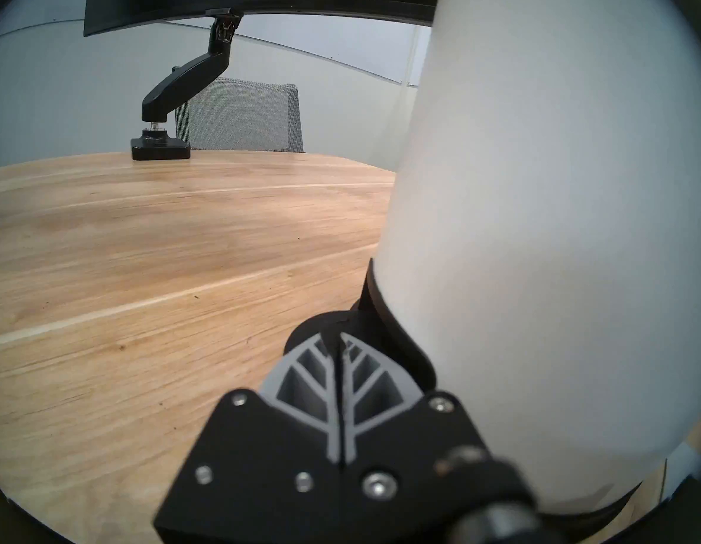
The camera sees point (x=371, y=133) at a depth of 229.8 cm.
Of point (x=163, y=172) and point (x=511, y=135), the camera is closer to point (x=511, y=135).
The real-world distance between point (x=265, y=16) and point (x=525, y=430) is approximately 209.0 cm.
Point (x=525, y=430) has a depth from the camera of 6.6 cm.
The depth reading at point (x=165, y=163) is 42.8 cm.
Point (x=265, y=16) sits 140.4 cm from the camera.
